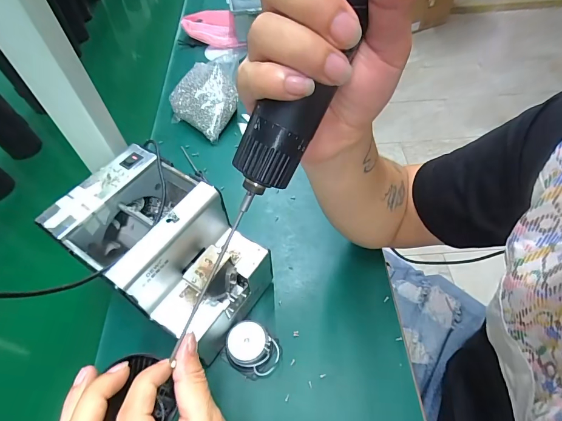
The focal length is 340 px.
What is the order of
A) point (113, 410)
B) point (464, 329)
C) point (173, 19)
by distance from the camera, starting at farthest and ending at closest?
point (173, 19)
point (464, 329)
point (113, 410)

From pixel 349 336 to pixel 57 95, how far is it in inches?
15.33

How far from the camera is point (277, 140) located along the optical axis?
0.17 metres

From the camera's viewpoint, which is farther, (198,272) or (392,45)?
(198,272)

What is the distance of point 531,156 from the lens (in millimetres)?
243

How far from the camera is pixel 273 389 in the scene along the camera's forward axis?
36.0cm

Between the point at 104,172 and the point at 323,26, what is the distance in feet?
0.93

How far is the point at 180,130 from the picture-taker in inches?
23.95

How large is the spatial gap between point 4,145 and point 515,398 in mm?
777

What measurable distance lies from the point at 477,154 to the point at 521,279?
0.356 feet

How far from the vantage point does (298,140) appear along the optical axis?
0.17 meters

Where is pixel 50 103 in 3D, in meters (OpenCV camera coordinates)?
(-0.220, -0.102, 0.328)

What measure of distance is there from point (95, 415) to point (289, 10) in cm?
23.3

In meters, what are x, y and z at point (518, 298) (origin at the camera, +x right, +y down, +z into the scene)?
(0.176, 0.065, 0.254)

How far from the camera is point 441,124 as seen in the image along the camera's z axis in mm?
1746

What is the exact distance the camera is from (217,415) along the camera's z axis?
22.0cm

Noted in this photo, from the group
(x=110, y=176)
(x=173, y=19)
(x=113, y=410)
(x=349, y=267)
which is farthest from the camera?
(x=173, y=19)

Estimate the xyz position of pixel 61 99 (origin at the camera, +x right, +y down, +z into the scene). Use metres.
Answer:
(-0.208, -0.106, 0.326)

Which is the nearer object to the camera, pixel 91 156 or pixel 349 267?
pixel 91 156

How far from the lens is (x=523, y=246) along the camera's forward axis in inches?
9.90

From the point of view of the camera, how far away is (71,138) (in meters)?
0.36
